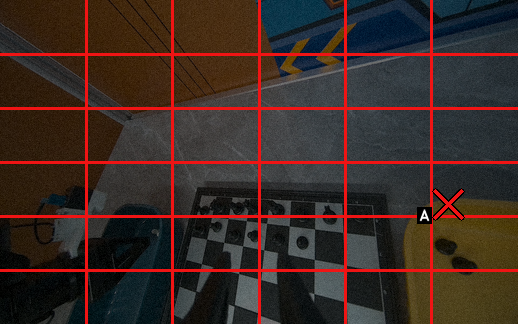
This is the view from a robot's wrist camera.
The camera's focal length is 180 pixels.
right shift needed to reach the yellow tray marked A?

yes

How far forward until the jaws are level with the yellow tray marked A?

2.7 inches

